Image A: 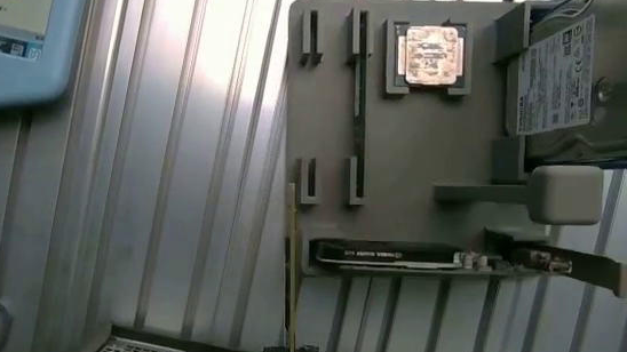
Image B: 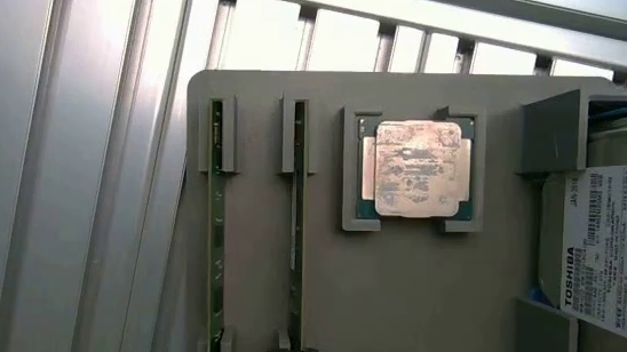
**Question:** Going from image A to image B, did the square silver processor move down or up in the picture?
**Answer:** down

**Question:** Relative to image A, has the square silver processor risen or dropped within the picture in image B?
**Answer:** dropped

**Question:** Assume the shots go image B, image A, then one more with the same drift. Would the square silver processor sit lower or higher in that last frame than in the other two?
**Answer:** higher

